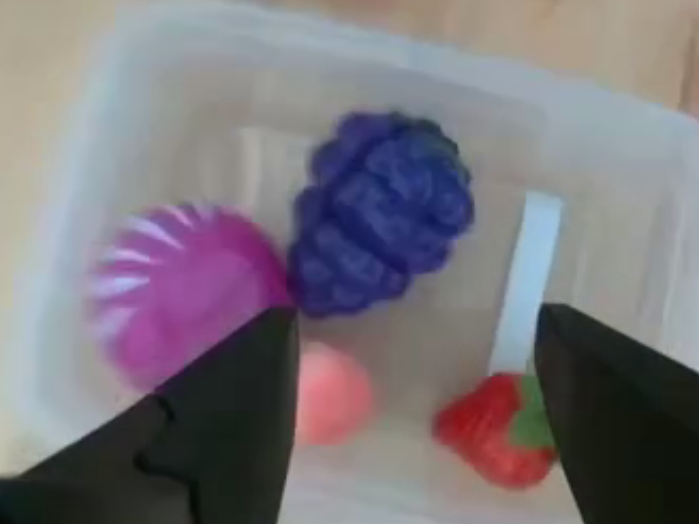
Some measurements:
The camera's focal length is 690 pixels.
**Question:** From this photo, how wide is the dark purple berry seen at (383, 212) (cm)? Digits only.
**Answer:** 5.0

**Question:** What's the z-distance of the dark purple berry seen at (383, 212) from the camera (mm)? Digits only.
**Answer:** 180

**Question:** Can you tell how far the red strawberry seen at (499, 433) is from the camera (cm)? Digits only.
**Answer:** 19.0

